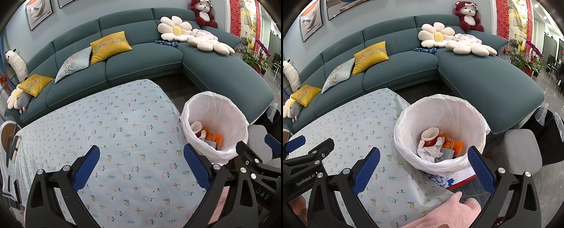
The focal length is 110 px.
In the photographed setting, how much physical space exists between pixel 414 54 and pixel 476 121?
37.03 inches

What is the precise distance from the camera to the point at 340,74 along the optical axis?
0.806m

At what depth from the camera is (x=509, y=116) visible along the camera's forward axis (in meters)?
0.405

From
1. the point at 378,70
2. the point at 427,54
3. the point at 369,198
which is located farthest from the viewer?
the point at 427,54

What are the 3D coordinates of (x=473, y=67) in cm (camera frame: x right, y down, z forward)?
(33.1, -34.4, 62.5)

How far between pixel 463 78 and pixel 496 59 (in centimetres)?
48.7

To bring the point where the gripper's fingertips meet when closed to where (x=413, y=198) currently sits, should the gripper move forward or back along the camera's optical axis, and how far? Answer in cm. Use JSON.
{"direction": "forward", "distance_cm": 6.6}

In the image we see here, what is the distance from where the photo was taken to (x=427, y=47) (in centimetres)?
109.1

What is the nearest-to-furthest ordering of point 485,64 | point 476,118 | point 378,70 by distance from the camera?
point 476,118
point 485,64
point 378,70

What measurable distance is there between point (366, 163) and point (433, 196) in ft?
0.852

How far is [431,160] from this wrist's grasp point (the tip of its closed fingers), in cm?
28.2

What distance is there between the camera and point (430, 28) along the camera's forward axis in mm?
1044

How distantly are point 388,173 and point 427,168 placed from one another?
10.8 centimetres

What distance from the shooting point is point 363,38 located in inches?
38.43

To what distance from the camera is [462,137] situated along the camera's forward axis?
1.351 feet

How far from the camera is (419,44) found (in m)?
1.148

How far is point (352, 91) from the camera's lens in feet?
2.602

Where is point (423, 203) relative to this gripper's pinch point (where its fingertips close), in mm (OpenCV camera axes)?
(-4, 158, 62)

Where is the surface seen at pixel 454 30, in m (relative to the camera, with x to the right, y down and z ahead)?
(0.410, -1.206, 1.102)

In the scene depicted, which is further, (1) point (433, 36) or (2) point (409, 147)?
(1) point (433, 36)

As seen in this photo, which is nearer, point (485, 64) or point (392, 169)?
point (392, 169)

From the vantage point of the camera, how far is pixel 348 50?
0.985 m

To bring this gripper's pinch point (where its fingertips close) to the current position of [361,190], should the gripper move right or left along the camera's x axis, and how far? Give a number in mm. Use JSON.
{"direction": "left", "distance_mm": 47}

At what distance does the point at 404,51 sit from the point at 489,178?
1408 mm

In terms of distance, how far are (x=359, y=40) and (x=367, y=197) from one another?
162.1cm

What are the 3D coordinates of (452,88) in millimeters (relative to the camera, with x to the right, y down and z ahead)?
(202, -206, 746)

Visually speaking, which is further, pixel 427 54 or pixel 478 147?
pixel 427 54
